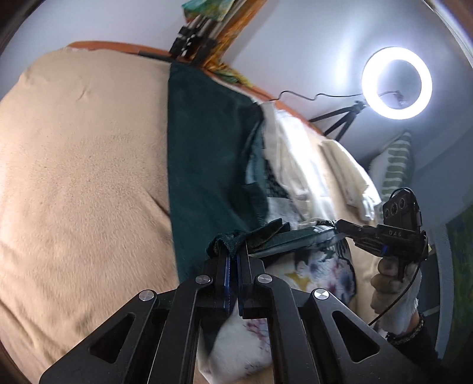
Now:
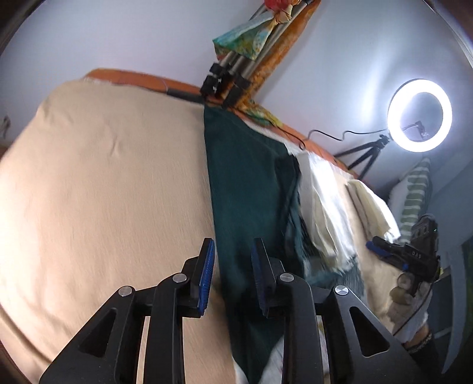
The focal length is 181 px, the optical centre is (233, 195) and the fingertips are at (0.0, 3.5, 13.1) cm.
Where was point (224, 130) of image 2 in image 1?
[188, 80]
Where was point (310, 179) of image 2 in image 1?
[274, 124]
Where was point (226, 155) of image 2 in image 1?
[187, 98]
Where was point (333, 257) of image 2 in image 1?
[304, 200]
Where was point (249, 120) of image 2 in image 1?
[216, 77]
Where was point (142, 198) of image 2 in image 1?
[102, 130]
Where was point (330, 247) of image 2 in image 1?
[299, 190]
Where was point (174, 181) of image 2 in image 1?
[134, 117]
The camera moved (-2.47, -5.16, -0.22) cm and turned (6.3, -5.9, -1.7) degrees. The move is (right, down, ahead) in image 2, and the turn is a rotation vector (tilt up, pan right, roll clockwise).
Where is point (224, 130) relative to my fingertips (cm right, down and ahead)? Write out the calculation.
In image 1: (188, 80)
Lens distortion: too large to triangulate
Depth by eye: about 24.5 cm
Right of the camera: about -1.3 cm
Down from the camera: about -9.2 cm
From the fingertips = (right, down, depth) - fingertips = (-1.3, -9.2, 24.5) - (0.0, 3.5, 13.1) = (-1.3, -12.7, 11.4) cm
Would closing now pinch that exact spot? no
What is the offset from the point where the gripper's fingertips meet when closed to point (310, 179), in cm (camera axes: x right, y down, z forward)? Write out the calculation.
In image 1: (274, 124)
Lens distortion: too large to triangulate
Depth by eye: about 25.4 cm
Right of the camera: about 11.5 cm
Down from the camera: about -2.4 cm
From the fingertips = (right, down, depth) - fingertips = (11.5, -2.4, 25.4) - (0.0, 3.5, 13.1) = (11.5, -5.9, 12.3) cm
Would closing now pinch that exact spot? no
